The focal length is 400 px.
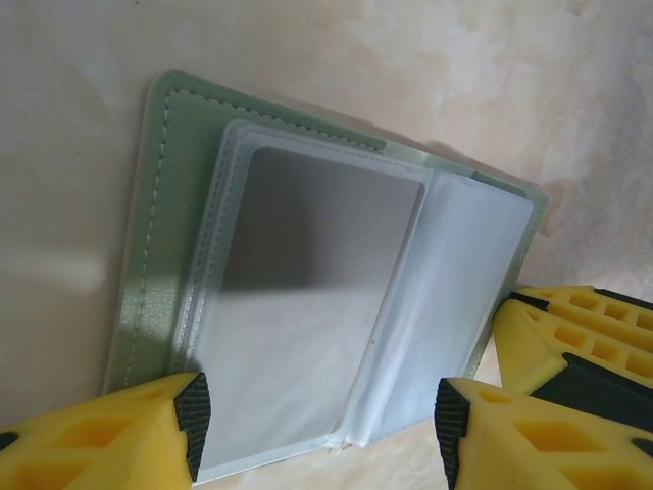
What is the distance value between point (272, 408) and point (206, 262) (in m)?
0.051

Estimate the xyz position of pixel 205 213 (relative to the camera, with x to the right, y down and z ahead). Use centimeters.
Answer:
(-2.4, -0.7, 8.4)

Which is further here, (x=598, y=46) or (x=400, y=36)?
(x=598, y=46)

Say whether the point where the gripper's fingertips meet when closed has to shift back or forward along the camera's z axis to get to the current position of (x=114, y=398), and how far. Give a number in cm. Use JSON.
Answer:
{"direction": "back", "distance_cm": 1.7}

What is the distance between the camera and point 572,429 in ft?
0.223

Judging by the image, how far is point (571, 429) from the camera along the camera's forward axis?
0.068 metres

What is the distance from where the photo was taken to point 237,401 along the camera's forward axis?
0.105 meters

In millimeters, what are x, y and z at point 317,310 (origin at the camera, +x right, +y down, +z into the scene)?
(-1, 17, 110)

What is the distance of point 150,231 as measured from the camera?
81mm

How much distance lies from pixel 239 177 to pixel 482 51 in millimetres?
85

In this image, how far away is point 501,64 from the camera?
12.5 centimetres

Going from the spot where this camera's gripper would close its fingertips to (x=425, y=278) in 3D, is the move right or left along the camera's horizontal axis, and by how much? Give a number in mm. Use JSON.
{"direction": "right", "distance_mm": 34}

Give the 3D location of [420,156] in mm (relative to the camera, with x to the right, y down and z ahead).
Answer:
(30, -27, 118)

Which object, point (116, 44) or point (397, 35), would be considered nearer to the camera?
point (116, 44)

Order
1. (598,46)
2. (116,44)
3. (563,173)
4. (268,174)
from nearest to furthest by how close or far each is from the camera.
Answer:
1. (116,44)
2. (268,174)
3. (598,46)
4. (563,173)

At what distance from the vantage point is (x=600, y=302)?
16.9cm

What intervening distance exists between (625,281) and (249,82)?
325mm

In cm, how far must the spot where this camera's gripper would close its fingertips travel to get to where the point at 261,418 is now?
2.8

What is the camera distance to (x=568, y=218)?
197 millimetres

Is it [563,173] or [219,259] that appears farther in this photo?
[563,173]

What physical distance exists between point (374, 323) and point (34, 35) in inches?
4.13

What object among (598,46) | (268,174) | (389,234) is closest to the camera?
(268,174)

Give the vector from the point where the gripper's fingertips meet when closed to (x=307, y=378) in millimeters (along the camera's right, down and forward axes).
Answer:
(-4, 3, 23)

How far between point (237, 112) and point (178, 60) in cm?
1.4

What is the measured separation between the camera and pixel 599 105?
17.2cm

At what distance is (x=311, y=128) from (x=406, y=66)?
0.109 feet

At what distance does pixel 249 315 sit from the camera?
0.098 m
